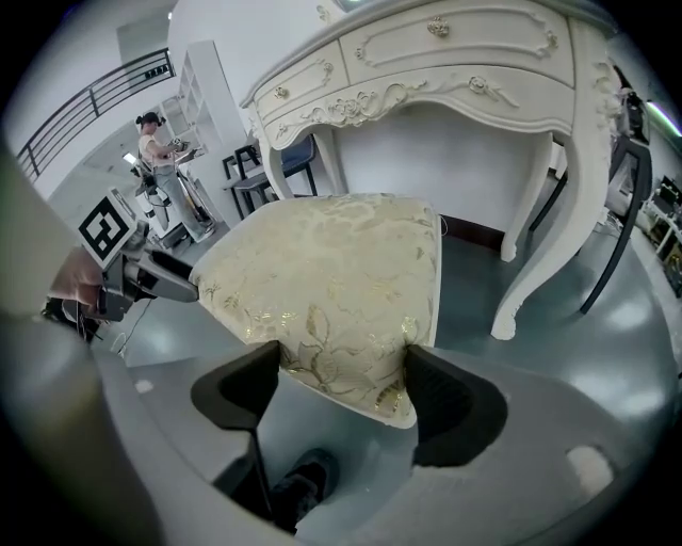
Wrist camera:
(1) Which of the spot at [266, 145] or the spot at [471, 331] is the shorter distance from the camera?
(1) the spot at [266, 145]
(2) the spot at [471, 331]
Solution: 2
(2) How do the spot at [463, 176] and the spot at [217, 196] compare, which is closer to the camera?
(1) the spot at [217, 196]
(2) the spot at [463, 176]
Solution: 2
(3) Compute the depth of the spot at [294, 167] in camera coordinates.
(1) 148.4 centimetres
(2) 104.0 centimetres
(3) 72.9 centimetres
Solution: 3
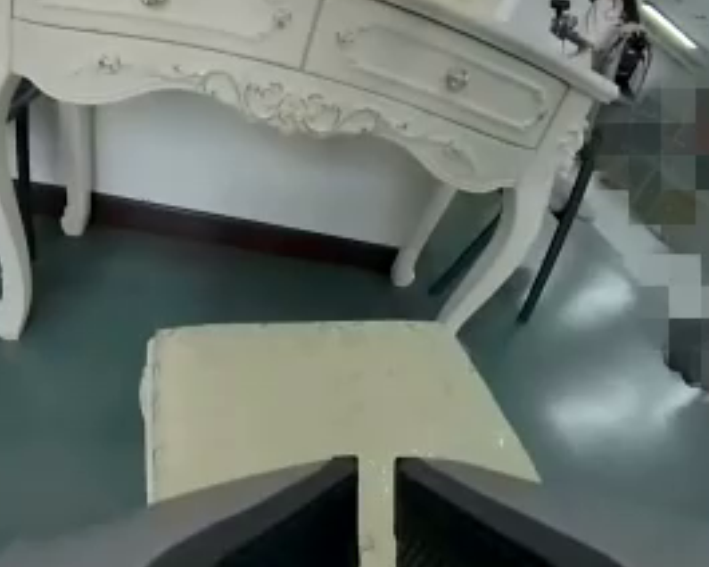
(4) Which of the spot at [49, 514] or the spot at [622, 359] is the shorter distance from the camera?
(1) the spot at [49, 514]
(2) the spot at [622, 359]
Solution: 1
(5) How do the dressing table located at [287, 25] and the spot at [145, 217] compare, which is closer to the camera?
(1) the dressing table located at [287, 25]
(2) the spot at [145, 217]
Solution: 1
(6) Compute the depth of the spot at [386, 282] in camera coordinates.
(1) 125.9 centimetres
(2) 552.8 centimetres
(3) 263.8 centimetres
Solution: 1
